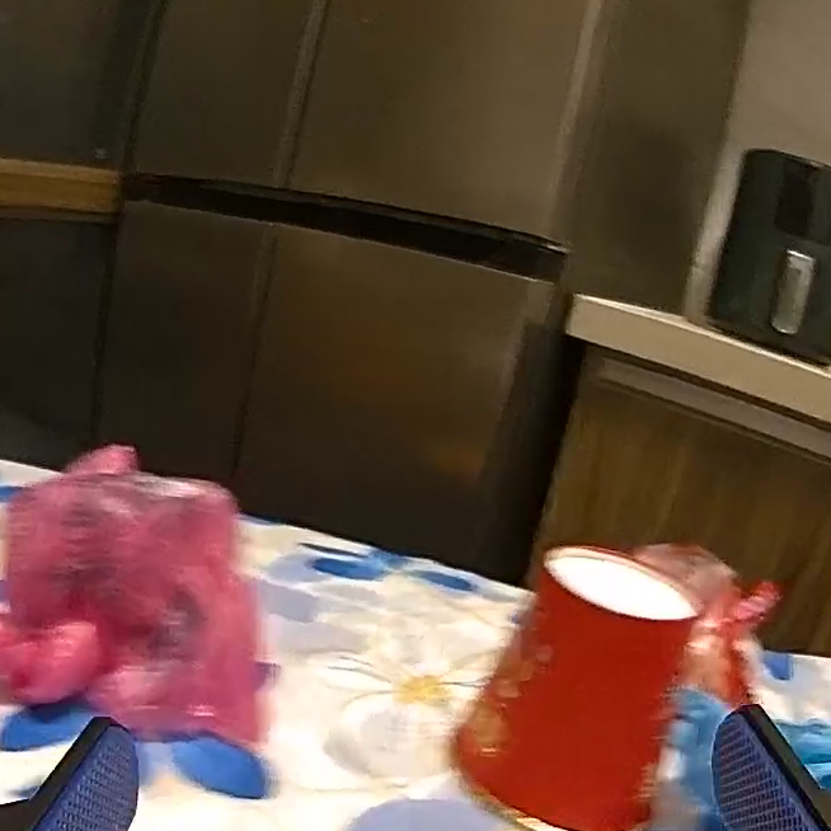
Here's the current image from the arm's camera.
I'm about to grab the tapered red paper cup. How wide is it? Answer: Approx. 61 millimetres
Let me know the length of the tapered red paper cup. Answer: Approx. 91 millimetres
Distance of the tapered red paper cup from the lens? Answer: Approx. 227 millimetres
